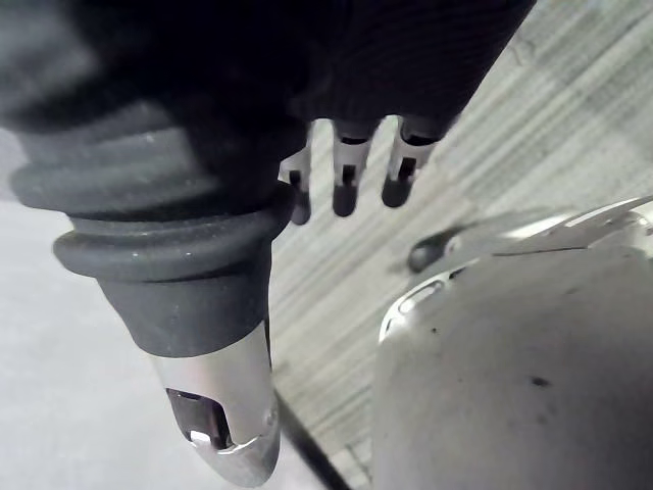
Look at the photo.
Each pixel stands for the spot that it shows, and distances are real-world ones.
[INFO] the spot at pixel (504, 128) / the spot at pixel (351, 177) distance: 432 millimeters
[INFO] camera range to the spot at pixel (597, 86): 435 millimeters
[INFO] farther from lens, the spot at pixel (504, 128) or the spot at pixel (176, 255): the spot at pixel (504, 128)
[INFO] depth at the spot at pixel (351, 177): 174 millimeters
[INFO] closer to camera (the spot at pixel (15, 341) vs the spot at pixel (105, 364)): the spot at pixel (15, 341)
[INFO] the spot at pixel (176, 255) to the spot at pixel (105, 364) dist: 512 millimeters
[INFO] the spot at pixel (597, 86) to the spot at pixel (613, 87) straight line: 21 millimeters
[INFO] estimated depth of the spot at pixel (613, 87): 428 millimeters
